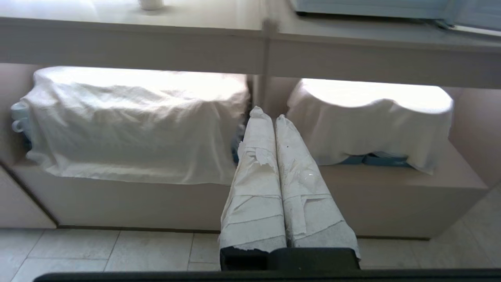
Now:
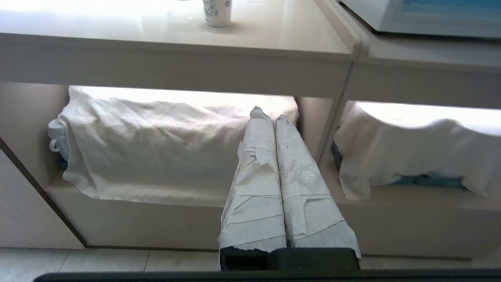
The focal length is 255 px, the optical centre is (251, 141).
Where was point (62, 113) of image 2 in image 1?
[25, 97]
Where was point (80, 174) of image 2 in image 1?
[44, 154]
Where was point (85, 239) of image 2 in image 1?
[56, 219]
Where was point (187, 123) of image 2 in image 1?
[143, 105]
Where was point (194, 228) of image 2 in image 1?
[157, 207]
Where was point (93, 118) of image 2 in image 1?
[54, 101]
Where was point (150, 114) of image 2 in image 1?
[109, 97]
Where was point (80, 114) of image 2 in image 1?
[43, 98]
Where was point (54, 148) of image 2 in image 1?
[17, 128]
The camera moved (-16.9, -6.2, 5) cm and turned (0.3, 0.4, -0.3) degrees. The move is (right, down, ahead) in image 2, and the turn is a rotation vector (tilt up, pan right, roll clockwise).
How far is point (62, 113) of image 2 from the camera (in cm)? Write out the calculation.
Match in image 1: (25, 97)
Lens distortion: small
With the camera's turn undone = (25, 97) rotated by (-0.3, -0.4, 0.3) degrees = (22, 97)
Shift in x = 22 - 62 = -40 px
Pixels from centre = 22 - 251 = -229 px
Depth = (focal length · move right - pixels from centre · move ahead) / shift = (255 · (-16.9) - (-229) · 5) / (-40) = (-4309.5 - (-1145)) / (-40) = -3164.5 / (-40) = 79.1 cm
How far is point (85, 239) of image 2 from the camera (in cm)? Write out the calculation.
Match in image 1: (56, 219)
Lens distortion: small
With the camera's turn undone = (56, 219) rotated by (-0.3, -0.4, 0.3) degrees = (52, 220)
Shift in x = 52 - 85 = -33 px
Pixels from centre = 52 - 251 = -199 px
Depth = (focal length · move right - pixels from centre · move ahead) / shift = (255 · (-16.9) - (-199) · 5) / (-33) = (-4309.5 - (-995)) / (-33) = -3314.5 / (-33) = 100.4 cm
